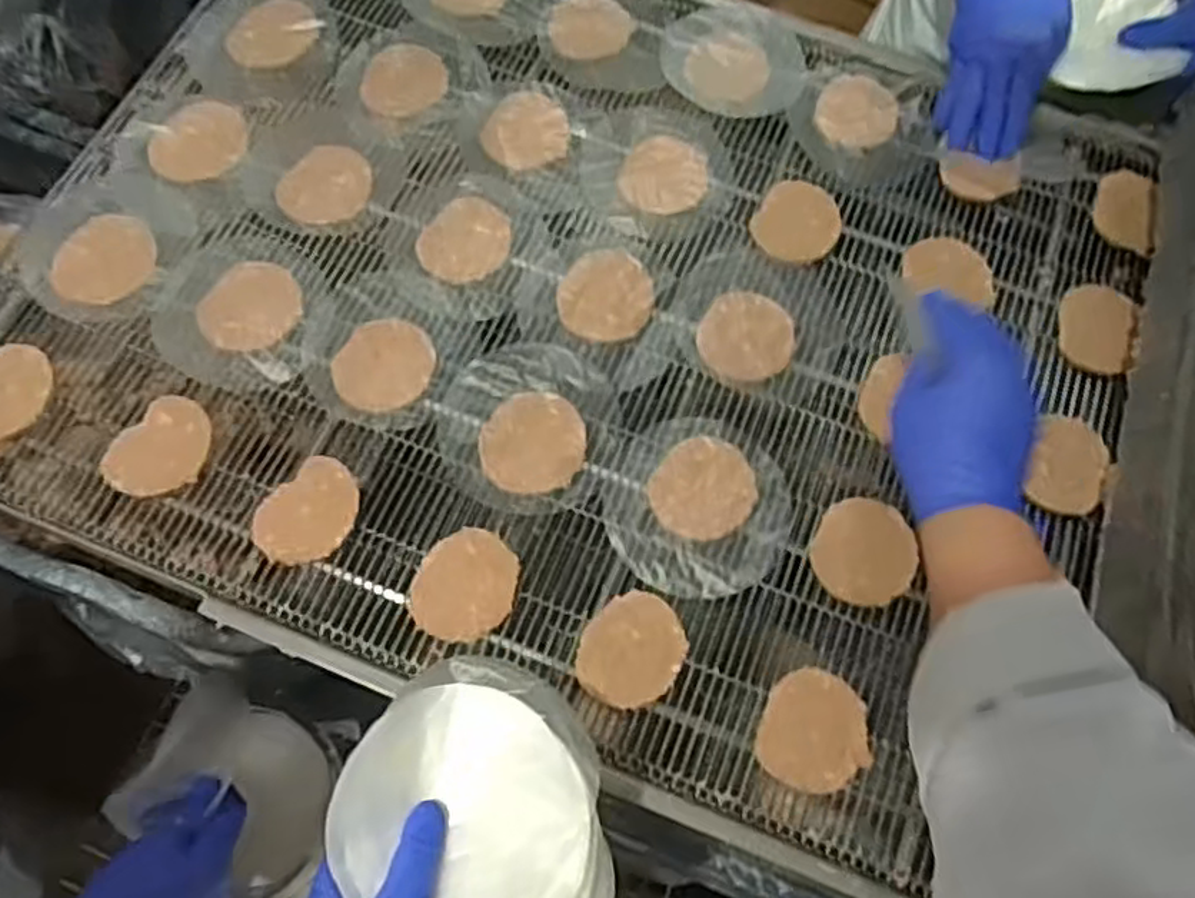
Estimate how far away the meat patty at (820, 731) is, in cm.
52.7
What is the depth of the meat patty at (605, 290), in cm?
64.0
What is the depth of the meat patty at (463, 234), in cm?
65.0
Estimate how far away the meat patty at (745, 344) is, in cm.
62.9
